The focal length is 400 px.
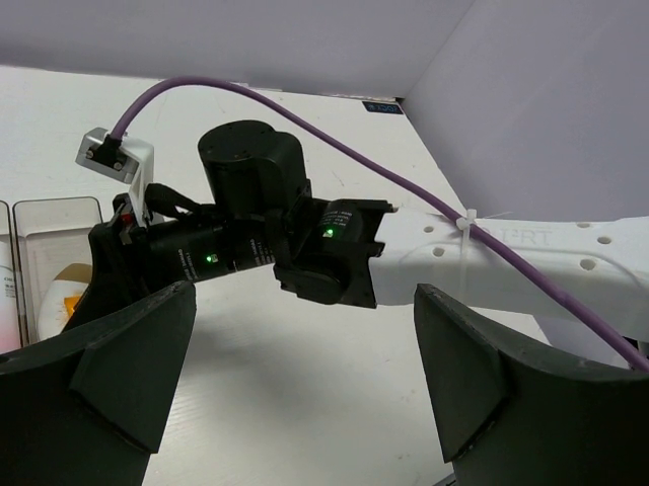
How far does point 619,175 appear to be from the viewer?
2.077 feet

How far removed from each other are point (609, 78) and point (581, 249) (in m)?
0.57

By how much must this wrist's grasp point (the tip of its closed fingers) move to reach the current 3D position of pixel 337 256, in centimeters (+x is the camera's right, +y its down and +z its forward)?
(2.0, -1.0, 14.2)

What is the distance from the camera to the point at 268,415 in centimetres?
44.8

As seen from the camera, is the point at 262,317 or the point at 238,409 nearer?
the point at 238,409

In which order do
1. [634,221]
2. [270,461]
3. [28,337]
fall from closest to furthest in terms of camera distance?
[634,221]
[28,337]
[270,461]

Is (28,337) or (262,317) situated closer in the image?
(28,337)

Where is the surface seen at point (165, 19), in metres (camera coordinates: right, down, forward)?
(-0.234, -0.352, 0.611)

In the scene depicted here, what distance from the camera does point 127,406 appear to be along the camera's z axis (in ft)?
0.33

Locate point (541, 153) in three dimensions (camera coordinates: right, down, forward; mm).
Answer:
(415, -173, 731)

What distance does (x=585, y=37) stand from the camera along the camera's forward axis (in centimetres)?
65.0

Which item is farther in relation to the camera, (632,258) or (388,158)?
(388,158)

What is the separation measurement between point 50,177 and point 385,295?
449 millimetres

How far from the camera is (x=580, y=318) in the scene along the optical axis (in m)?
0.22

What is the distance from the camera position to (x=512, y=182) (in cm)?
78.2

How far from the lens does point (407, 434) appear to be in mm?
502

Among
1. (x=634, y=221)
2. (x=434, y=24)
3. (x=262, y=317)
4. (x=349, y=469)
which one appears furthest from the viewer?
(x=434, y=24)

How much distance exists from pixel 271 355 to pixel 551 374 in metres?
0.45

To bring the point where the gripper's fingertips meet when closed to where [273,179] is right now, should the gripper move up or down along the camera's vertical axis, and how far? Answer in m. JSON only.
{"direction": "up", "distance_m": 0.063}

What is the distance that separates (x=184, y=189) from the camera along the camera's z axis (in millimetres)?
563

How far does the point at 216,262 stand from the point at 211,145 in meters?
0.09

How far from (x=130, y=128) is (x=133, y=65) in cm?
14.6

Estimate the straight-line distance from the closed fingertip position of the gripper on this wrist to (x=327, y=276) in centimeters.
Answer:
14.4

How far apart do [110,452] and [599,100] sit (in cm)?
80.5

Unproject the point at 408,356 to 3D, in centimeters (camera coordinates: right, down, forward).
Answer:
(13.0, 15.7, 56.6)

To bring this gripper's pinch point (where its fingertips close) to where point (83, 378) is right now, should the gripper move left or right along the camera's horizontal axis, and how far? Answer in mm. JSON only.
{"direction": "left", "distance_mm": 43}

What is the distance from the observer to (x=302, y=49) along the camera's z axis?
0.75 meters
